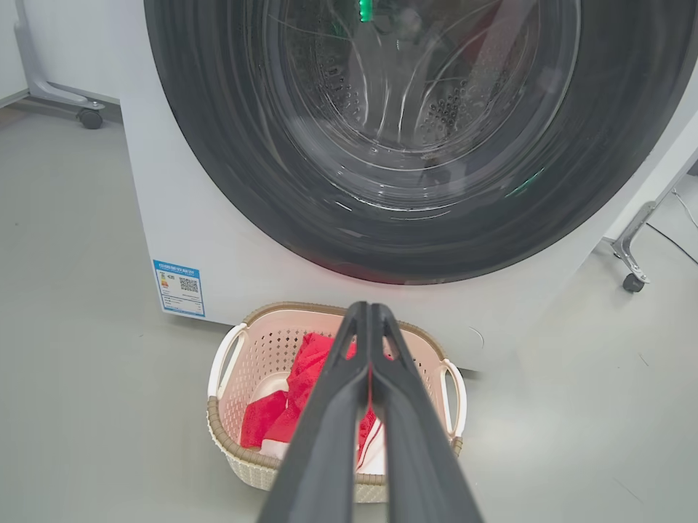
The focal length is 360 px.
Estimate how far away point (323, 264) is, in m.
0.447
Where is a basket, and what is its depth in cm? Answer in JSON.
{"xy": [264, 340], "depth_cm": 48.0}
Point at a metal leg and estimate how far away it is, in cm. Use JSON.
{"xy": [635, 280], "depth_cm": 111.5}
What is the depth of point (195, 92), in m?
0.334
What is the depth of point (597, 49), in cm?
29.6
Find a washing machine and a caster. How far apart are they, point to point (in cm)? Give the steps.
Washing machine: pixel (390, 146), depth ~ 40.7 cm
Caster: pixel (89, 117), depth ~ 85.5 cm
Difference across the image ~ 78.1 cm
Depth difference = 85.5 - 40.7 = 44.8 cm
Straight-line distance = sqrt(difference across the image**2 + depth difference**2) = sqrt(78.1**2 + 44.8**2) = 90.0 cm
